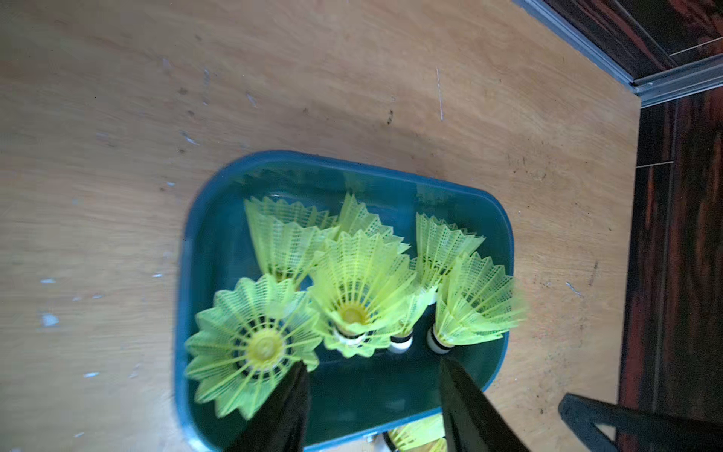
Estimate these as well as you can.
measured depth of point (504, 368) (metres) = 0.33
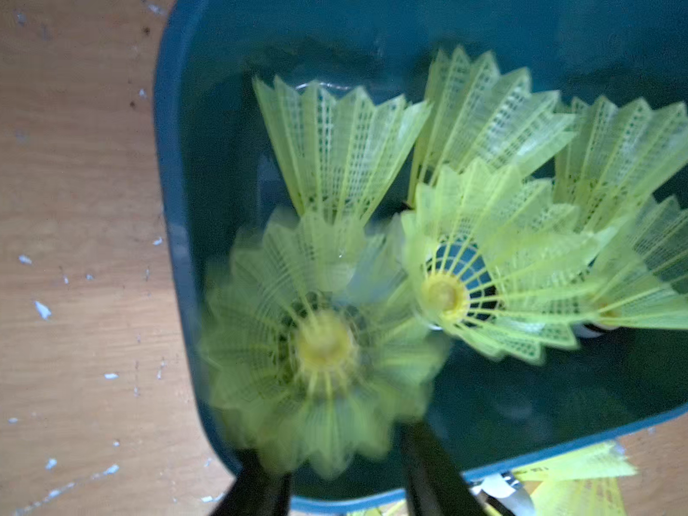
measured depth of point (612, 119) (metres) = 0.13
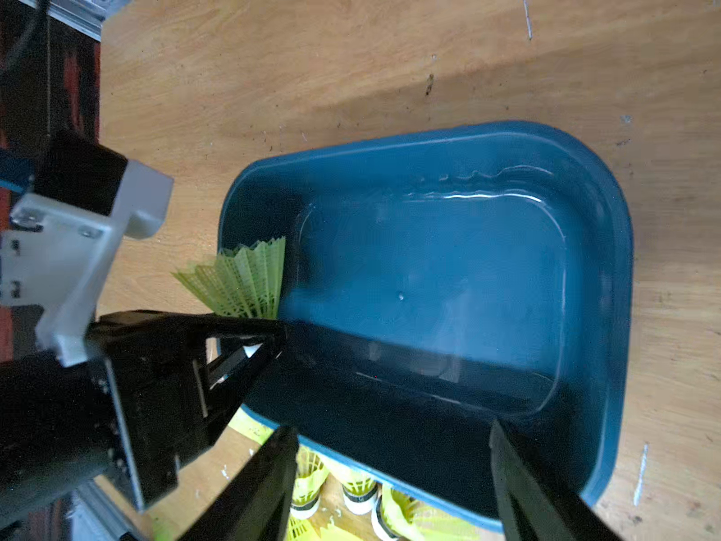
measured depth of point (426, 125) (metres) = 0.21
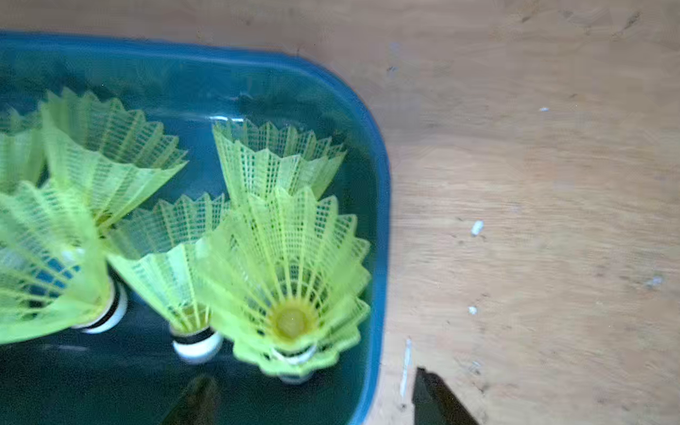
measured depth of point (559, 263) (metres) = 0.23
